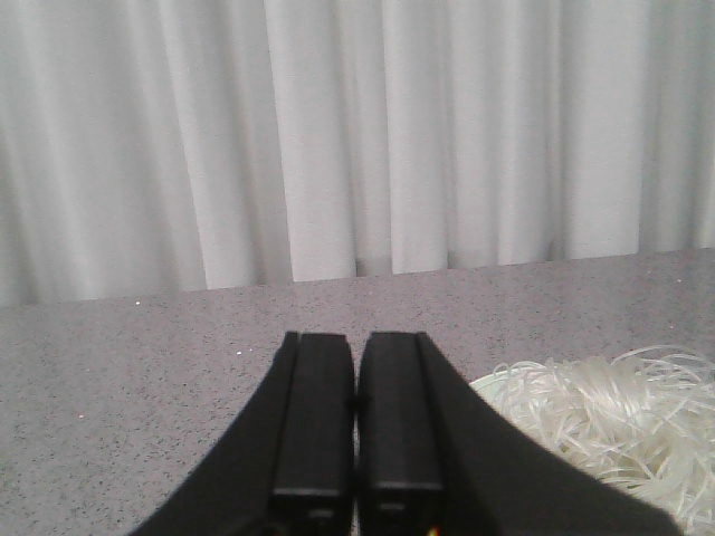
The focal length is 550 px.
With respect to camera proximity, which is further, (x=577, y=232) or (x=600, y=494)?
(x=577, y=232)

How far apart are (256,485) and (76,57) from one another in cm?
71.5

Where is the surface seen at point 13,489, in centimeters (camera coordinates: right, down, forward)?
(-24.2, 17.3, 38.7)

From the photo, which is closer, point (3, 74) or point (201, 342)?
point (201, 342)

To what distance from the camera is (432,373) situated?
0.096m

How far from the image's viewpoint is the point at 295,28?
2.045 feet

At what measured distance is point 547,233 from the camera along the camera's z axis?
73.6cm

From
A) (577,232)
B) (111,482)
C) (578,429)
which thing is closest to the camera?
(578,429)

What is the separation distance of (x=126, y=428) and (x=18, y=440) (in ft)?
0.284

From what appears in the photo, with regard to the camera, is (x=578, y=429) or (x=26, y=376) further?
(x=26, y=376)

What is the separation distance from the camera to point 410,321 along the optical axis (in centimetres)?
58.1

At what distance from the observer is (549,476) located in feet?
0.223

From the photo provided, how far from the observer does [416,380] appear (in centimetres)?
9.8

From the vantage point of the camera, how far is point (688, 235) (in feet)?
2.394

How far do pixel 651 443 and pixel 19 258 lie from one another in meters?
0.759

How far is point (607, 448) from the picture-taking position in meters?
0.295

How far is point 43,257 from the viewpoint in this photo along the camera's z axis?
74.4cm

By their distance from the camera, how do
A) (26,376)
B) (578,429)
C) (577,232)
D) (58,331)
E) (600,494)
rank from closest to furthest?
1. (600,494)
2. (578,429)
3. (26,376)
4. (58,331)
5. (577,232)

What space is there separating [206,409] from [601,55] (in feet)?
1.901

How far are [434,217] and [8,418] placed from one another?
1.628ft

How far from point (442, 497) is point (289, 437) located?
0.076 ft

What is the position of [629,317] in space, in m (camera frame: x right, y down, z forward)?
(0.268, 0.074, 0.547)

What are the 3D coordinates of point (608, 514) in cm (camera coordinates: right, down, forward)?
(2.8, 3.0, 6.1)
